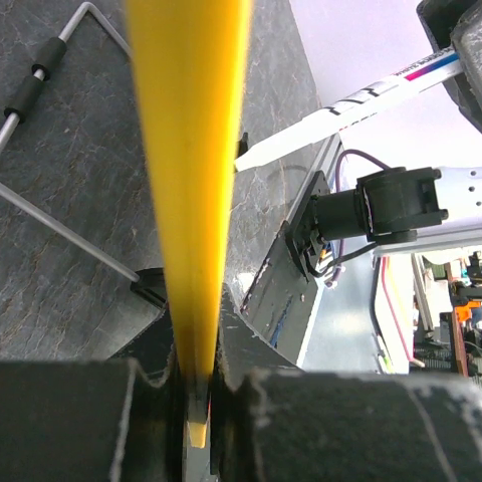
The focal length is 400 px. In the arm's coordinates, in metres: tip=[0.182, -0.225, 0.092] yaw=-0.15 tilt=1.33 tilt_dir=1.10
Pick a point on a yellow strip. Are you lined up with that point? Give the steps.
Yellow strip: pixel (188, 42)
Where the gripper would land, going straight down: (57, 312)
Gap right in the image ≈ -0.094 m (measured in the arm's xy plane; from this camera angle, the point appears right of the landing spot)
Gap up in the image ≈ 0.002 m
Image right, in the arm's axes = (cos(yaw), sin(yaw)) = (cos(-0.15), sin(-0.15)) = (0.989, -0.149)
Image up, in the arm's axes = (-sin(yaw), cos(yaw)) = (0.149, 0.989)
Move = gap right × image right + gap up × image up = -0.094 × (0.989, -0.149) + 0.002 × (0.149, 0.989) = (-0.093, 0.016) m
New position = tip + move = (0.182, -0.225) + (-0.093, 0.016) = (0.089, -0.209) m
Distance to move = √((-0.093)² + 0.016²) = 0.094 m
Lined up (within 0.02 m)? 0.094 ≥ 0.02, so no
